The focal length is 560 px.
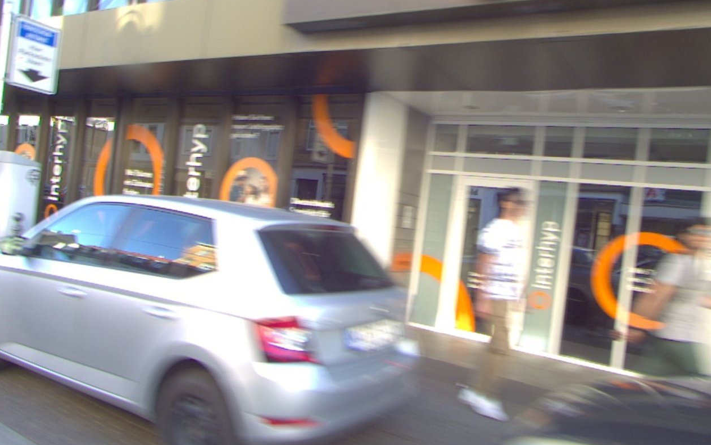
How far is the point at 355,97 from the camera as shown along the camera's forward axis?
7526mm

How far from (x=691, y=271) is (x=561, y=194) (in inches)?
124

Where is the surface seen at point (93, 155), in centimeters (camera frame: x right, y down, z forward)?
(-505, -125, 1104)

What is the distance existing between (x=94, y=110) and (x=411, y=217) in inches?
268

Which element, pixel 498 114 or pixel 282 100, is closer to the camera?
pixel 498 114

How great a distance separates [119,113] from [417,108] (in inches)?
217

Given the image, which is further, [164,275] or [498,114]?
[498,114]

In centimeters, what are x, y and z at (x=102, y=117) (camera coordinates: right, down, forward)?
(-491, -195, 1112)

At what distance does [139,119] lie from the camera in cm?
1015

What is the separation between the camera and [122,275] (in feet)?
10.9

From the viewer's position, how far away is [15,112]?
478 inches

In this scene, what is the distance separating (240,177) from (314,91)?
176 centimetres

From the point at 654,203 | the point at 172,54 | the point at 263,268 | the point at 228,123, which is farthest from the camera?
the point at 654,203

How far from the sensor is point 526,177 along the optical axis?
7419mm

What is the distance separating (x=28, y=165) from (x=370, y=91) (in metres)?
8.31

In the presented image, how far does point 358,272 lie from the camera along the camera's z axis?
3.34 meters

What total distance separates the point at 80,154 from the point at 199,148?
129 inches

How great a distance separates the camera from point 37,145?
1385cm

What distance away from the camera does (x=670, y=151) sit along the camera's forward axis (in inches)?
295

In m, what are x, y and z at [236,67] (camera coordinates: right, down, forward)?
(-1.41, -1.77, 6.74)

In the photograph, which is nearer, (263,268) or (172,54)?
(263,268)

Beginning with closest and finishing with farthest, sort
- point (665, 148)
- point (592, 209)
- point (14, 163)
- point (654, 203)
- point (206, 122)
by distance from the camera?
point (665, 148) → point (206, 122) → point (14, 163) → point (654, 203) → point (592, 209)

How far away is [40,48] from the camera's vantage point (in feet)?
21.4
